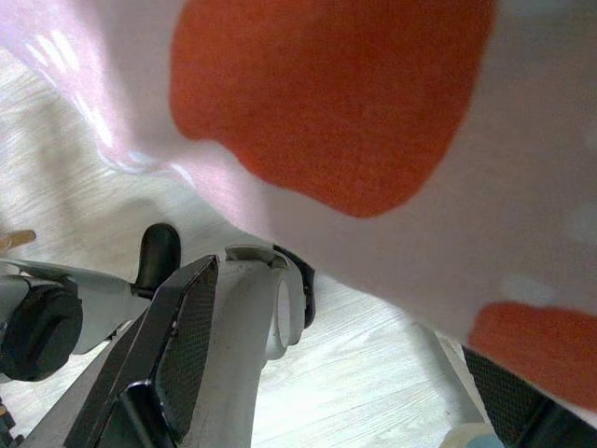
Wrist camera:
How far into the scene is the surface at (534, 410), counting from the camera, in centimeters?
Relative to the camera, the surface at (534, 410) sits at a depth of 7.1 cm.
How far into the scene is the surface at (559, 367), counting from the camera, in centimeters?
Relative to the camera, the surface at (559, 367) sits at a depth of 6.7 cm.
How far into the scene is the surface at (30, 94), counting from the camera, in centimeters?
Relative to the camera, the surface at (30, 94) sits at a depth of 67.1 cm.
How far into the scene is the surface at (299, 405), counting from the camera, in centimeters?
Relative to the camera, the surface at (299, 405) sits at a depth of 69.8 cm.
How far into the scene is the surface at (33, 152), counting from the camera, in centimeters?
Relative to the camera, the surface at (33, 152) sits at a depth of 68.0 cm.
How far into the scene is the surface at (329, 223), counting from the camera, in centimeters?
Relative to the camera, the surface at (329, 223) sits at a depth of 8.9 cm.
